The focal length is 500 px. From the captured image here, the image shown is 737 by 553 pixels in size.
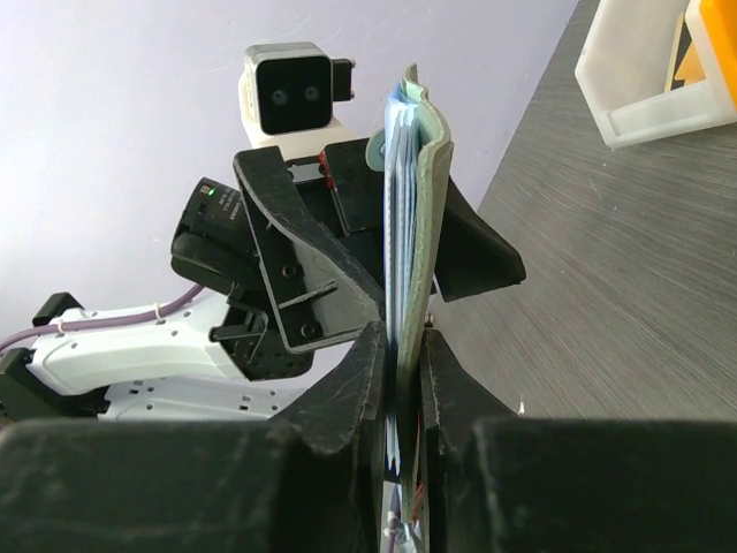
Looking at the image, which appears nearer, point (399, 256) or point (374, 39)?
point (399, 256)

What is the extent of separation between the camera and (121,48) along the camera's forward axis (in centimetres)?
65.4

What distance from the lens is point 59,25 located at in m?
0.640

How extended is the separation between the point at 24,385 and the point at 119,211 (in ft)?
1.178

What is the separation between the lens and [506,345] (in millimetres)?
486

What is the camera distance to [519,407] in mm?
426

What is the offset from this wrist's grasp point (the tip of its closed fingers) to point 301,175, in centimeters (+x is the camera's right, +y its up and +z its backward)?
(-4.5, 6.9, -11.1)

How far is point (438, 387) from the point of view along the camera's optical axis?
91mm

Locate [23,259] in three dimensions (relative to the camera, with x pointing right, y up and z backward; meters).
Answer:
(-0.484, 0.024, -0.745)

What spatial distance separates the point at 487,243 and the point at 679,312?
0.170 m

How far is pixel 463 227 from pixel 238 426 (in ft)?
0.641

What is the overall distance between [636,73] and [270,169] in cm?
29.9

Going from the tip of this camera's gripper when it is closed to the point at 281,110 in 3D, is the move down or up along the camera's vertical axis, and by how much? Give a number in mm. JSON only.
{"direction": "up", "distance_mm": 107}

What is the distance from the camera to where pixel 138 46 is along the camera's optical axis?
653mm

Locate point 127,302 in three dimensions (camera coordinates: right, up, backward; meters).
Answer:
(-0.355, -0.038, -0.772)

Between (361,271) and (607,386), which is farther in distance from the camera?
(607,386)

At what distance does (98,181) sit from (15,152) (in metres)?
0.101

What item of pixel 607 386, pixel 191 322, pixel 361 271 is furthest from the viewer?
pixel 191 322

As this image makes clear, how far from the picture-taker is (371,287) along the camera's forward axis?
0.616ft

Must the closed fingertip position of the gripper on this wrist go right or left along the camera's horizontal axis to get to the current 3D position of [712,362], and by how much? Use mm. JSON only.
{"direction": "right", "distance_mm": 182}

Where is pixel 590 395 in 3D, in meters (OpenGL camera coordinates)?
(0.161, -0.087, -0.347)

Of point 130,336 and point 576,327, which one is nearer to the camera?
point 576,327

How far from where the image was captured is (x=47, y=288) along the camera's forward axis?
761 mm

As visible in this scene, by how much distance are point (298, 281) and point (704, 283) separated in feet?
0.790

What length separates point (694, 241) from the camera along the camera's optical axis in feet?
0.985

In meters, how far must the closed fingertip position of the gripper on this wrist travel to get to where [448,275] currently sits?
0.097

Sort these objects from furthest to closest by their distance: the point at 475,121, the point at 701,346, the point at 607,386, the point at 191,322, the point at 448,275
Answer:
1. the point at 475,121
2. the point at 191,322
3. the point at 607,386
4. the point at 701,346
5. the point at 448,275
